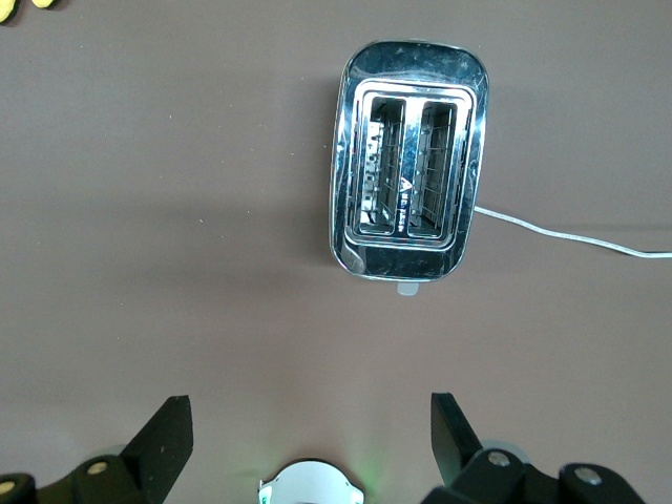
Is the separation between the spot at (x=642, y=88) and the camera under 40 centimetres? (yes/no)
no
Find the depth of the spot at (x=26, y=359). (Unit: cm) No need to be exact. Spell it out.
sixty-seven centimetres
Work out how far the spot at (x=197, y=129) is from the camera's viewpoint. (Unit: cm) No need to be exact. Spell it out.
fifty-eight centimetres
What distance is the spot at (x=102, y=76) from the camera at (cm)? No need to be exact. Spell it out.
fifty-seven centimetres
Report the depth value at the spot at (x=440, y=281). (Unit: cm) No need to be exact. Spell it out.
sixty-four centimetres
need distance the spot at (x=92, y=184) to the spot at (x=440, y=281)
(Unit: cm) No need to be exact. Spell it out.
fifty-five centimetres
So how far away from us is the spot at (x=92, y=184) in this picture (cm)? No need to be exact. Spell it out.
sixty centimetres
